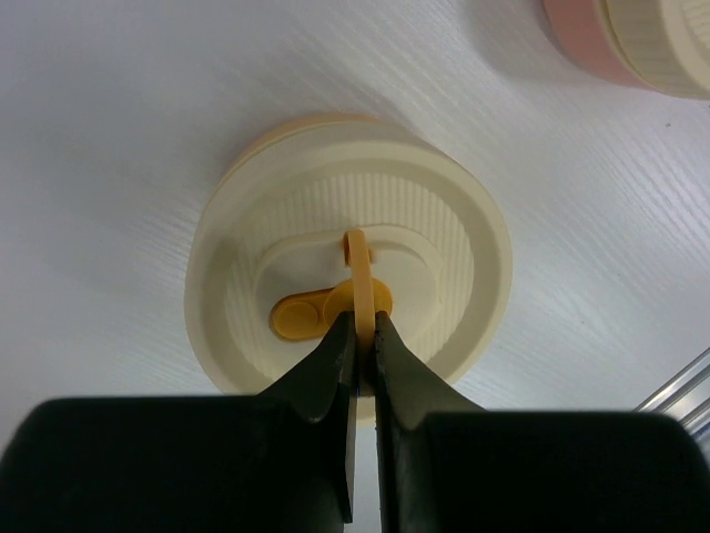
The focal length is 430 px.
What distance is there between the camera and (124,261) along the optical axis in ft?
0.640

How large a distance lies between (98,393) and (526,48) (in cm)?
26.5

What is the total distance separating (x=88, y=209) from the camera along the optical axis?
182mm

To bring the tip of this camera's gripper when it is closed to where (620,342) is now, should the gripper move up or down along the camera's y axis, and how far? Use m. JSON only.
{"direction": "down", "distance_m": 0.028}

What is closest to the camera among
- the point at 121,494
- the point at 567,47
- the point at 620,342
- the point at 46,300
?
the point at 121,494

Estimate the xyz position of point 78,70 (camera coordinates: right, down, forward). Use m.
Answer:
(-0.105, -0.073, 0.159)

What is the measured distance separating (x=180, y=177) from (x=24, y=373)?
132mm

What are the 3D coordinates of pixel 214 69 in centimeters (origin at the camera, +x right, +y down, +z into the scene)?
(-5.6, -7.6, 16.6)

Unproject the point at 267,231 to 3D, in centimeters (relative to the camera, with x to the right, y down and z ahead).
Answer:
(-3.0, -1.1, 13.9)

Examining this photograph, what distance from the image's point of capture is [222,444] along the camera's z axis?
0.105ft

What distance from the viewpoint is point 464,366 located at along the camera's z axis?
0.168 meters

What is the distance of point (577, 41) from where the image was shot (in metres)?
0.165

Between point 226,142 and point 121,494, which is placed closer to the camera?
point 121,494

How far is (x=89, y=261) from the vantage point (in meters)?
0.193

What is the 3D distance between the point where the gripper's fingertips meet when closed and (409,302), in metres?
0.018

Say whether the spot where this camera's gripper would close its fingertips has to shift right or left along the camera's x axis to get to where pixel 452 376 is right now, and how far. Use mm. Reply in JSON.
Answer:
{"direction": "right", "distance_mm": 35}

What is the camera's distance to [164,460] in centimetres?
3.1

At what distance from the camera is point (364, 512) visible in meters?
0.309

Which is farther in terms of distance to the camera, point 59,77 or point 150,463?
point 59,77

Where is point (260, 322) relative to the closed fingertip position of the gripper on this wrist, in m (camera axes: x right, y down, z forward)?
(-0.036, 0.000, 0.004)

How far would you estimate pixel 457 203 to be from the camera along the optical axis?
13.9 centimetres

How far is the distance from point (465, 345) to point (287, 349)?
6.7 centimetres

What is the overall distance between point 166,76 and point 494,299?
5.87 inches

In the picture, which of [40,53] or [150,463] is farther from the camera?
[40,53]

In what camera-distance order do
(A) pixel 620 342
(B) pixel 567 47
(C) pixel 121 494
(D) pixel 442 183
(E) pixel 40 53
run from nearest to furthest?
(C) pixel 121 494
(D) pixel 442 183
(E) pixel 40 53
(B) pixel 567 47
(A) pixel 620 342

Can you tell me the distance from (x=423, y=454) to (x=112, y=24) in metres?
0.184

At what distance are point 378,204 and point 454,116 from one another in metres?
0.079
